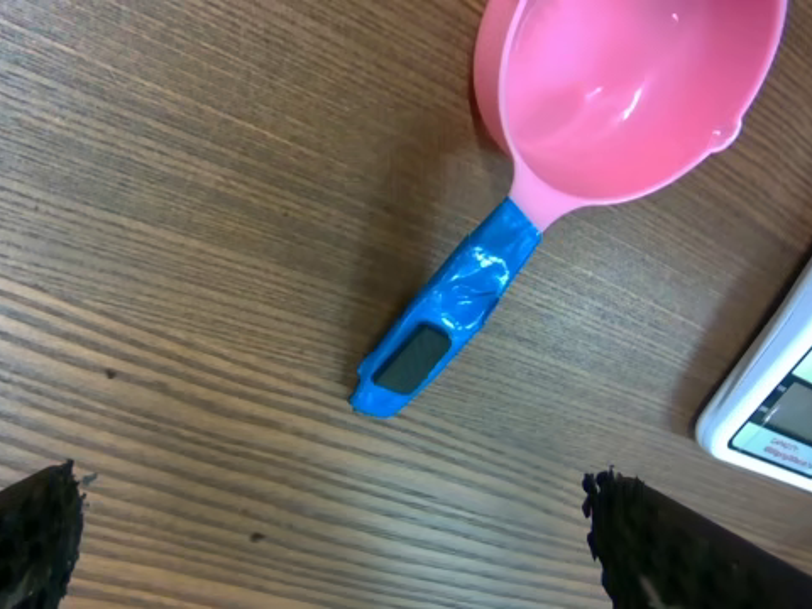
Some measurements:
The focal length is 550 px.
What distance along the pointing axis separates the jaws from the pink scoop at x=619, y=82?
108 millimeters

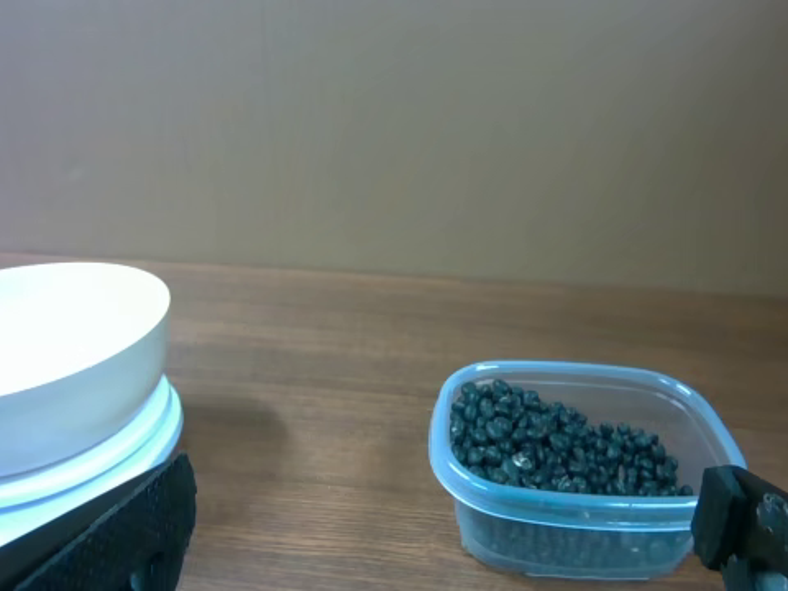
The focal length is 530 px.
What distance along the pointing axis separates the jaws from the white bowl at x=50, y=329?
250 millimeters

